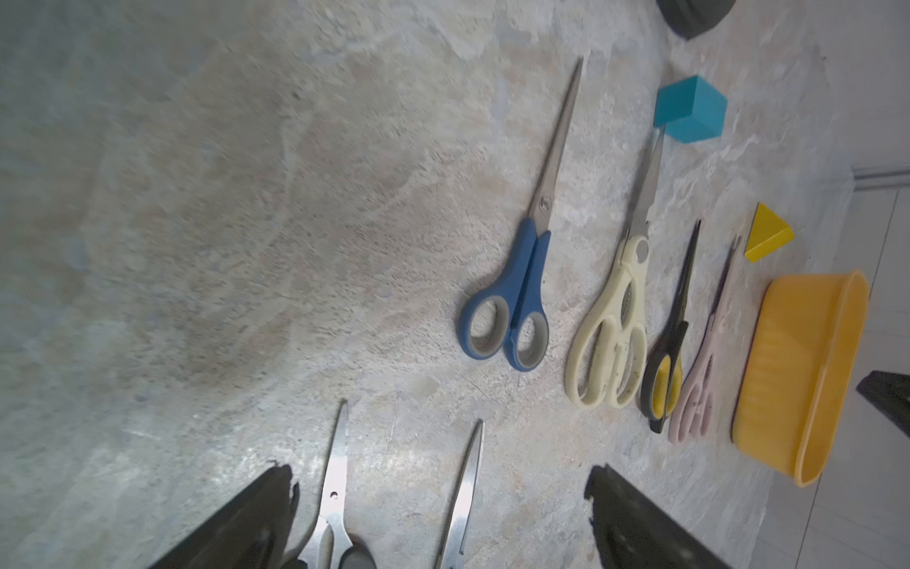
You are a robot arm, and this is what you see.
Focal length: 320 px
Input: Sweeping your eyes across the image from right to left, which do you reach first, the small yellow block at pixel (772, 234) or the dark blue scissors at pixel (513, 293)? Answer in JSON.
Output: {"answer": "the small yellow block"}
Input: If a ripple spread out evenly in all directions from the camera, which object would it pass first, the small yellow block at pixel (772, 234) or the dark blue scissors? Answer in JSON.
Output: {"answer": "the dark blue scissors"}
Input: After mirroring the image top-to-bottom, which would appear higher, the dark blue scissors or the teal block at pixel (690, 109)? Answer in JSON.
Output: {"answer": "the dark blue scissors"}
Input: If this photo were printed on thin paper and viewed from the printed side, on which side would the broad bright blade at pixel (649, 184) be: left or right? Answer in JSON.
Output: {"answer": "right"}
Input: If x increases rightward in the image, is the image x of the dark blue scissors minus the image x of the small yellow block at pixel (772, 234) negative or positive? Answer in JSON.
Output: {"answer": "negative"}
Input: After applying np.flipud to the image, which would appear higher, the dark blue scissors or the teal block at pixel (690, 109)? Answer in JSON.
Output: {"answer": "the dark blue scissors"}
